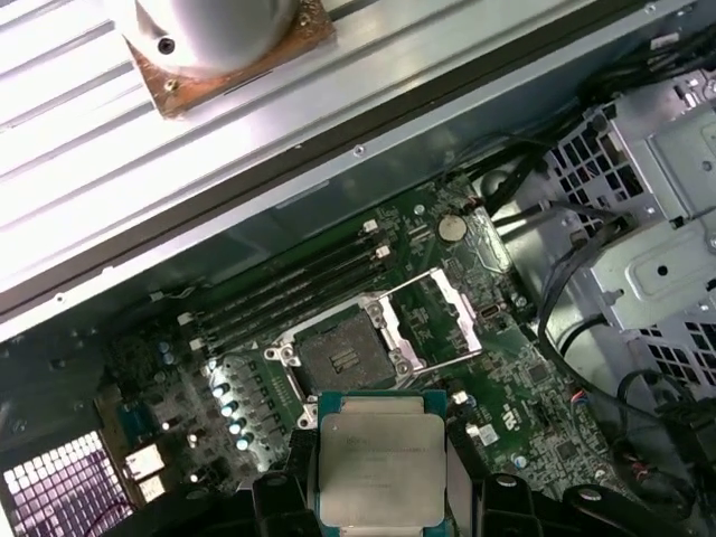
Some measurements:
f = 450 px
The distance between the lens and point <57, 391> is 240 mm.
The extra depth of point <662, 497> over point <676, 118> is 65 mm.
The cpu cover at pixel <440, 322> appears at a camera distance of 326 mm.
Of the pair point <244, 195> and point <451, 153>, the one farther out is point <451, 153>.
